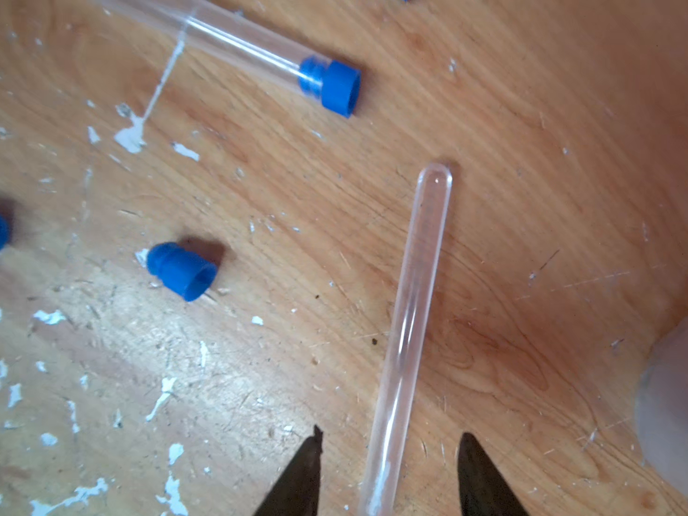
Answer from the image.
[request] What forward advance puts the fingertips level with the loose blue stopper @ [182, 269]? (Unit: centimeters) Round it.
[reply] For the fingertips to be even with the loose blue stopper @ [182, 269], the arm must advance 4 cm.
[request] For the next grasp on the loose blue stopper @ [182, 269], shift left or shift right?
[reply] The loose blue stopper @ [182, 269] lies to the gripper's left.
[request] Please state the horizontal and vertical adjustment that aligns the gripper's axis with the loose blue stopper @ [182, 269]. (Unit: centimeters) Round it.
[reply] The alignment correction needed for the loose blue stopper @ [182, 269] in the tool frame is 8 cm to the left and 4 cm up.
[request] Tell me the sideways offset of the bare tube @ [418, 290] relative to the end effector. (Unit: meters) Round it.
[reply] The left/right gap between the gripper fingers and the bare tube @ [418, 290] measures 0.01 m to the right.
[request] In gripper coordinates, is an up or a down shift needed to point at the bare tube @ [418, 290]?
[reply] In the gripper's frame, the vertical direction toward the bare tube @ [418, 290] is up.
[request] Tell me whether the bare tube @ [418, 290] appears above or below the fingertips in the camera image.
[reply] The bare tube @ [418, 290] appears above the fingertips in the camera image.
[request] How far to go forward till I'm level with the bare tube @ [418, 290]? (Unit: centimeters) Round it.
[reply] Projected onto the approach axis, the distance from the fingertips to the bare tube @ [418, 290] comes to 6 cm.
